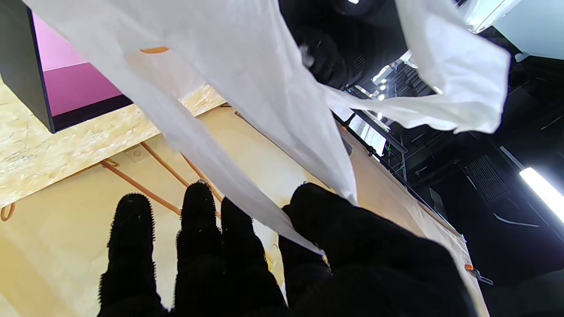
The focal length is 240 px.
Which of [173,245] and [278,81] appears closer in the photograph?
[278,81]

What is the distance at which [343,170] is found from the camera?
95 millimetres

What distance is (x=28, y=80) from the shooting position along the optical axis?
18.7 centimetres

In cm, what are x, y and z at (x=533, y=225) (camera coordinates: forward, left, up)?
(191.9, -213.7, -55.5)

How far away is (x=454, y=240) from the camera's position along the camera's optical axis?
0.977m

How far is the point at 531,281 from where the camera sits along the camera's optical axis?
5.878ft

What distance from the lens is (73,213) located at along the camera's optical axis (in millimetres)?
400

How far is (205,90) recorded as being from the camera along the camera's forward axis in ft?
1.916

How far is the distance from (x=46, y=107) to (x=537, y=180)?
2670 millimetres

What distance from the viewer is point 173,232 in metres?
0.477

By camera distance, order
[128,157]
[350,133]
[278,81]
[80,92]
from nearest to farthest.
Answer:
[278,81], [80,92], [128,157], [350,133]

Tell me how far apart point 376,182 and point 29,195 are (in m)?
0.920

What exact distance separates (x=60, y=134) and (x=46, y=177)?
10.0 centimetres

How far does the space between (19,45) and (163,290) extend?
39.6 centimetres

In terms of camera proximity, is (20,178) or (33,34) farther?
(20,178)

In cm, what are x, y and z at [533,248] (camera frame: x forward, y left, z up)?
(186.1, -207.9, -72.0)

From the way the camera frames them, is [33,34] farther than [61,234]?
No

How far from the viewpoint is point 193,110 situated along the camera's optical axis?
0.609 metres

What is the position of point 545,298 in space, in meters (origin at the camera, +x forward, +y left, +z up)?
(1.696, -1.998, -1.027)

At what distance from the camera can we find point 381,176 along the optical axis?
0.930 metres

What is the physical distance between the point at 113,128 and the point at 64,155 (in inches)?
3.21

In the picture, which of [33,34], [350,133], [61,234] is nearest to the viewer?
[33,34]

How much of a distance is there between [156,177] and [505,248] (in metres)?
2.800
